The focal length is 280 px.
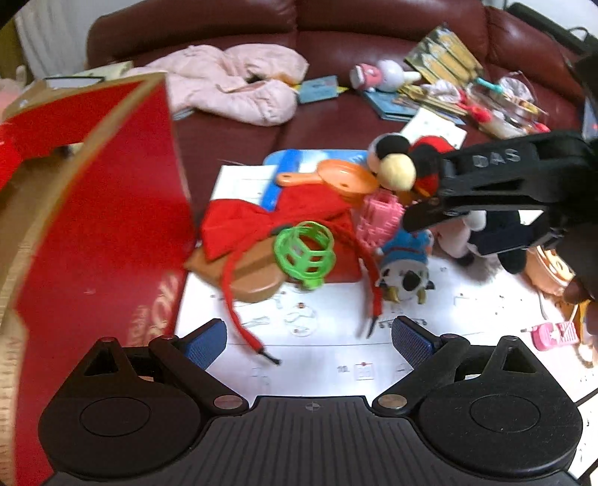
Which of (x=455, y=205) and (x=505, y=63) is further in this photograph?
(x=505, y=63)

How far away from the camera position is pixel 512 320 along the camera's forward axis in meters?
0.266

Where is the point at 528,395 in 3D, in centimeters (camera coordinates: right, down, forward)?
(5.8, 3.7, 5.0)

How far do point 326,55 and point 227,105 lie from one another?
0.409 m

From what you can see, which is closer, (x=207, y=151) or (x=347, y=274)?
(x=347, y=274)

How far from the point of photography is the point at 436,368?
7.4 cm

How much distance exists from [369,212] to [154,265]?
22.5cm

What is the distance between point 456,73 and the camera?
0.697 metres

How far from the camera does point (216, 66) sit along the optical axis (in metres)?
0.653

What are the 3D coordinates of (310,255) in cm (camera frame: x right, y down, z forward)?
(0.0, 0.2, 26.3)

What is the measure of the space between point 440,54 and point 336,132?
537 millimetres

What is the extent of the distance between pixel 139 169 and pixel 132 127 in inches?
1.37

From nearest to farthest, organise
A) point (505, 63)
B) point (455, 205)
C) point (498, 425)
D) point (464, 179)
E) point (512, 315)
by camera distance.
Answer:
point (498, 425), point (464, 179), point (455, 205), point (512, 315), point (505, 63)

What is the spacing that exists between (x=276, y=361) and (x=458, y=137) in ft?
1.935

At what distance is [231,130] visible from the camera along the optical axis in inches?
22.47

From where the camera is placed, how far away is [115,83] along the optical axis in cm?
16.0

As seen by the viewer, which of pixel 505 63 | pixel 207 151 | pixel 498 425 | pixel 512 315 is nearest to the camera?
pixel 498 425

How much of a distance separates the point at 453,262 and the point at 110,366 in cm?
35.0

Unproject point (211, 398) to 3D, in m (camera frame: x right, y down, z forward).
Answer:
(-0.026, 0.037, 0.062)

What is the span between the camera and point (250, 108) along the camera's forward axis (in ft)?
1.877

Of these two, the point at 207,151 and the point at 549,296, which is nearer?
the point at 549,296

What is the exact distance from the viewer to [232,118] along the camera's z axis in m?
0.585

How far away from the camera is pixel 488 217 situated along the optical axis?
0.247m
